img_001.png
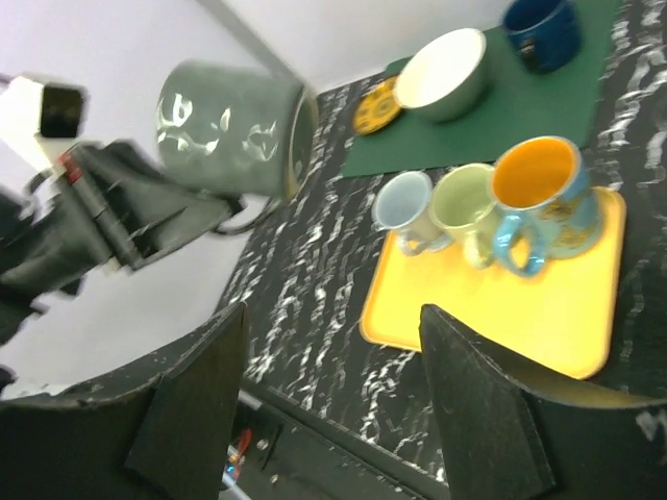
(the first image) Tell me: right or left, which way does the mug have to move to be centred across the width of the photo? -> Left
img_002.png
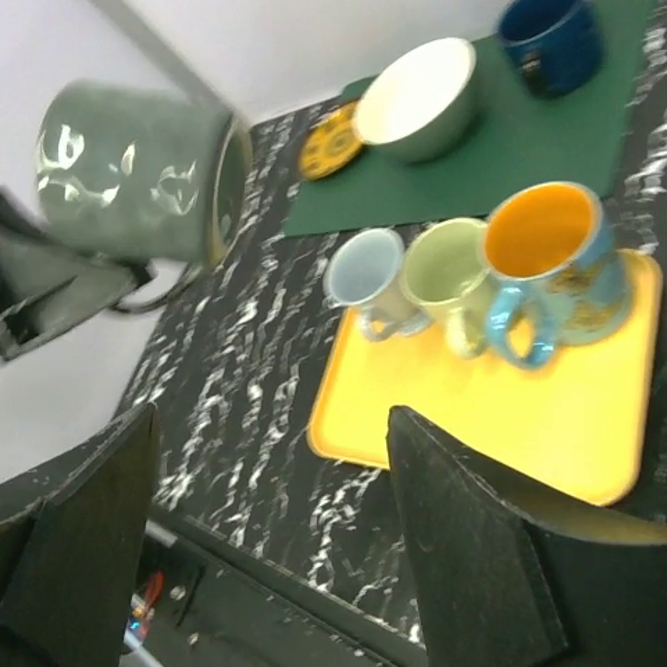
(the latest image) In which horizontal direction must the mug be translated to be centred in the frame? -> Left
